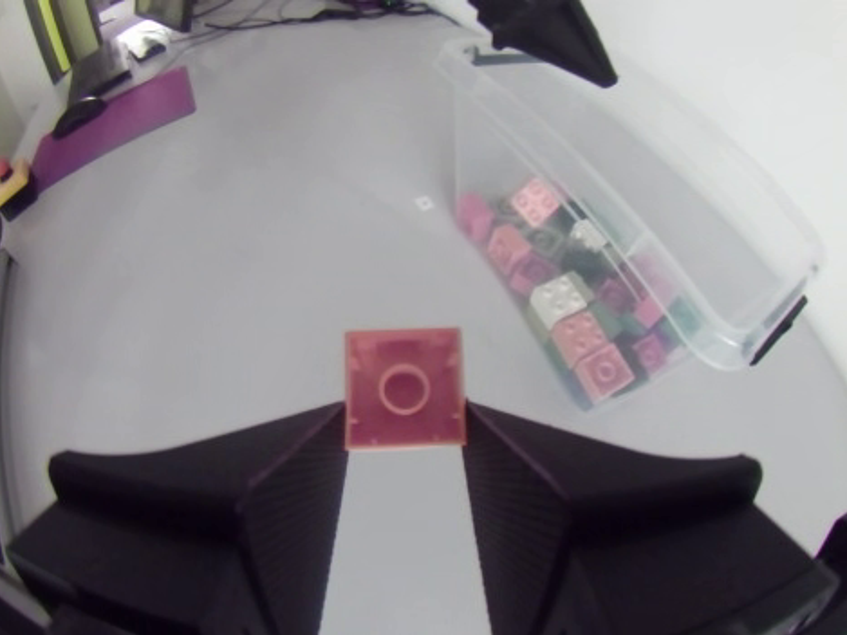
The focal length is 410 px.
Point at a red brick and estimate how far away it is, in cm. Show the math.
Location: (405, 383)
Opposite edges: (347, 390), (463, 387)
Apparent size = sqrt((463 - 347)^2 + (390 - 387)^2) = 116 px
True size ≈ 2.9 cm
Distance from the camera = focal length * true size / apparent size = 410 * 2.9 / 116 = 10.2 cm
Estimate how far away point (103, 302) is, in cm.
33.4
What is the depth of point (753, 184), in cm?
21.8
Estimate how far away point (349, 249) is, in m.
0.377
